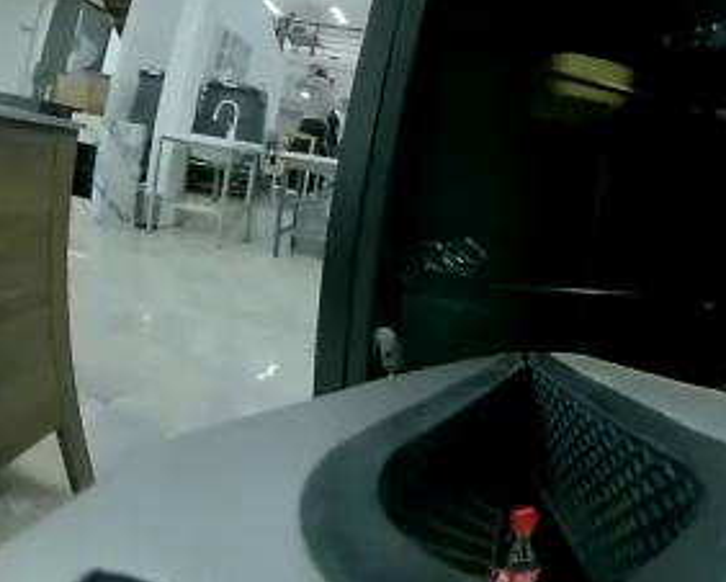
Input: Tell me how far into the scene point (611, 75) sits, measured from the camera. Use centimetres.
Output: 31.5 cm.
